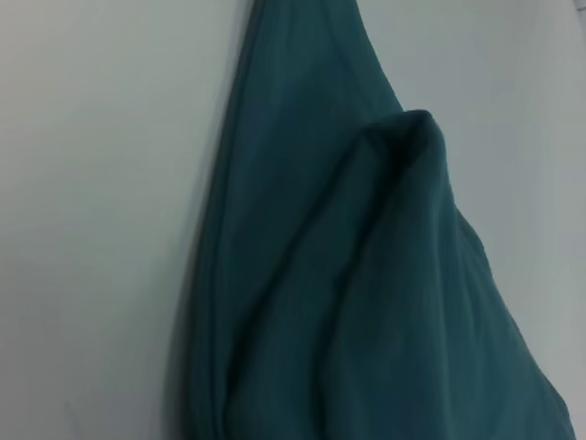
1. So how far away from us is the spot at pixel column 95, row 386 in this picture?
Approximately 0.151 m.
2. How much is the distance from the spot at pixel column 571, row 301 to the spot at pixel column 214, row 351?
Approximately 0.469 m.
3. Of the spot at pixel column 331, row 88 and the spot at pixel column 571, row 301, which sits deeper in the scene?
The spot at pixel column 571, row 301.
4. Please report the distance between the lens and the spot at pixel column 547, row 140.
Approximately 0.630 m.
5. Can you tell me which is farther away, the spot at pixel column 267, row 407 or the spot at pixel column 427, row 217?
The spot at pixel column 427, row 217.
